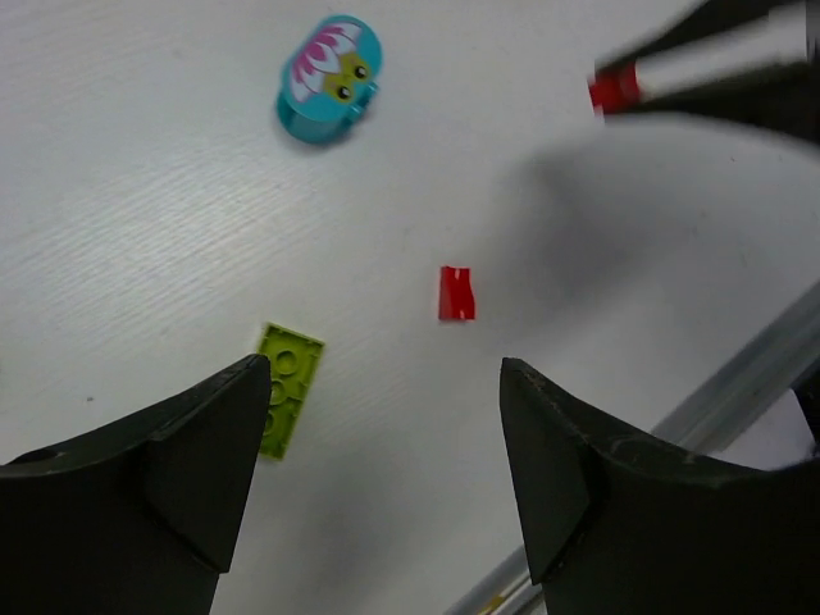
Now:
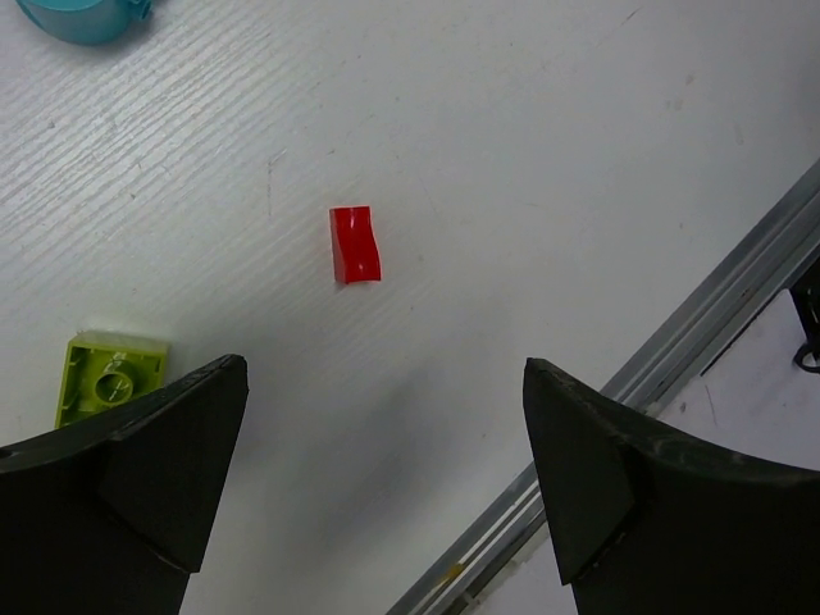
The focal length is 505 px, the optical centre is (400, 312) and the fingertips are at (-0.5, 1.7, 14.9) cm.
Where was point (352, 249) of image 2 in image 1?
[454, 296]
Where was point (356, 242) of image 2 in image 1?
[458, 292]
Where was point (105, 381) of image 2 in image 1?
[282, 355]
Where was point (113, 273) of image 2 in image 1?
[292, 287]
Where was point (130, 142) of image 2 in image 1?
[321, 203]
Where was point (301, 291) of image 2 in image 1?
[414, 321]
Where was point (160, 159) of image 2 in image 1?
[338, 216]
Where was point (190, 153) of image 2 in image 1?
[357, 215]
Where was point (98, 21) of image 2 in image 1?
[326, 129]
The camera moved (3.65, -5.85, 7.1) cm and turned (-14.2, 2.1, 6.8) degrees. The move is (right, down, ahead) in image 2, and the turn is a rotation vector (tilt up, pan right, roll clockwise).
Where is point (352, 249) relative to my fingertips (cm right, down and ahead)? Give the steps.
Same point in image 1: (454, 296)
Lens distortion: small
With the camera's turn undone = (454, 296) rotated by (14.2, -2.1, -6.8) degrees = (427, 162)
Parallax in y = 162 - 249 = -87 px
Pixels from centre = 162 - 312 = -150 px
Depth = (focal length × move down - pixels from centre × move ahead) / parallax = (505 × (-5.85) - (-150) × 7.1) / (-87) = (-2954.25 - (-1065)) / (-87) = -1889.25 / (-87) = 21.7 cm
Right of the camera = (x - centre x) × depth / focal length = (352 - 400) × 21.7 / 505 = -2.1 cm
Down from the camera = (y - centre y) × depth / focal length = (249 - 312) × 21.7 / 505 = -2.7 cm
Offset = (right, down, depth) - fingertips = (-2.1, -2.7, 21.7) - (-0.5, 1.7, 14.9) = (-1.6, -4.4, 6.8) cm
If I closed now, would that point be between the fingertips? no
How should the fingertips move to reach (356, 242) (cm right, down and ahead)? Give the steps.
Same point in image 1: (458, 292)
Lens distortion: small
With the camera's turn undone = (458, 292) rotated by (14.2, -2.1, -6.8) degrees = (431, 157)
Parallax in y = 157 - 242 = -85 px
Pixels from centre = 157 - 312 = -155 px
Depth = (focal length × move down - pixels from centre × move ahead) / parallax = (505 × (-5.85) - (-155) × 7.1) / (-85) = (-2954.25 - (-1100.5)) / (-85) = -1853.75 / (-85) = 21.8 cm
Right of the camera = (x - centre x) × depth / focal length = (356 - 400) × 21.8 / 505 = -1.9 cm
Down from the camera = (y - centre y) × depth / focal length = (242 - 312) × 21.8 / 505 = -3.0 cm
Offset = (right, down, depth) - fingertips = (-1.9, -3.0, 21.8) - (-0.5, 1.7, 14.9) = (-1.4, -4.7, 6.9) cm
If I closed now, would that point be between the fingertips? no
